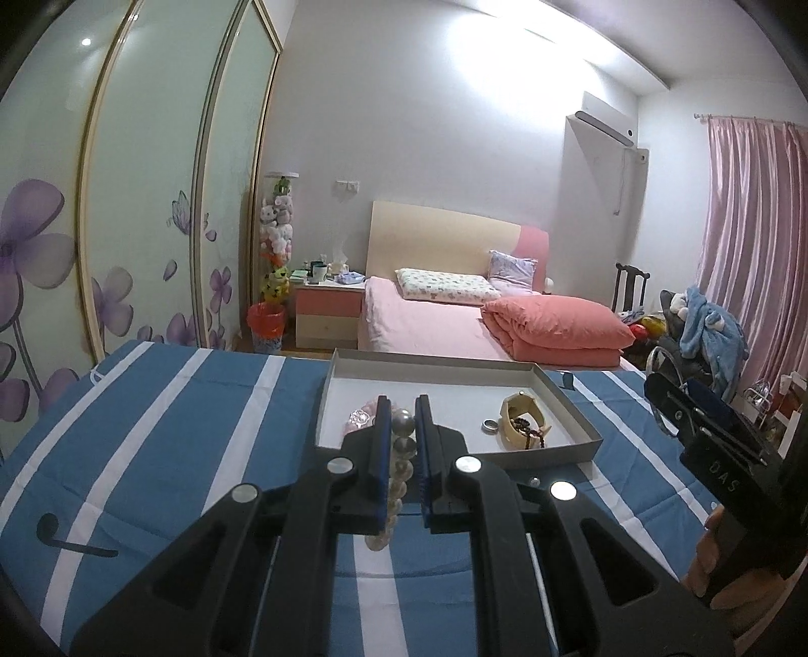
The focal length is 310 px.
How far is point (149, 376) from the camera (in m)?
0.334
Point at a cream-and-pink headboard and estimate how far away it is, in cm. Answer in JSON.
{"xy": [408, 236], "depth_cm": 216.4}
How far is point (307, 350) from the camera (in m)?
2.026
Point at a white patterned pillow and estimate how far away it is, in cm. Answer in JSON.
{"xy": [419, 283], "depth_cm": 192.3}
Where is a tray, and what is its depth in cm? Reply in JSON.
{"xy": [467, 391], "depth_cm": 44.5}
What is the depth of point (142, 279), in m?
0.836
